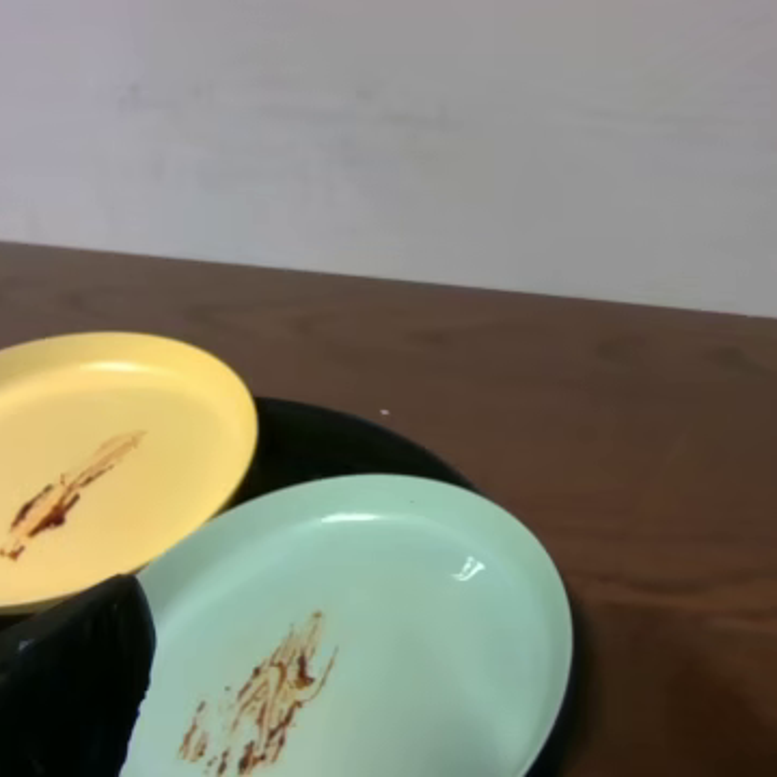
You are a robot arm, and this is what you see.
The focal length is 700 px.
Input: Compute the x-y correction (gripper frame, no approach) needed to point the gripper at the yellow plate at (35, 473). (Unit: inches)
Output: left by 8.9 inches / down by 4.4 inches
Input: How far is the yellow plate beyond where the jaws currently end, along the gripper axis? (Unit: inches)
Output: around 8.7 inches
